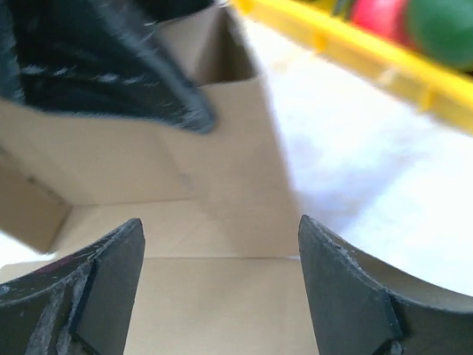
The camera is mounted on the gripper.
How should I move, left or right, to get my gripper in line with the green fruit near (460, 13)?
A. left B. right
B.
Robot, how far forward along the approach axis is the green fruit near (460, 13) from your fingertips?
A. 10.3 inches B. 5.4 inches
B.
my fingertips and the yellow tray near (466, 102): how far apart?
A. 19.8 inches B. 8.0 inches C. 12.6 inches
B.
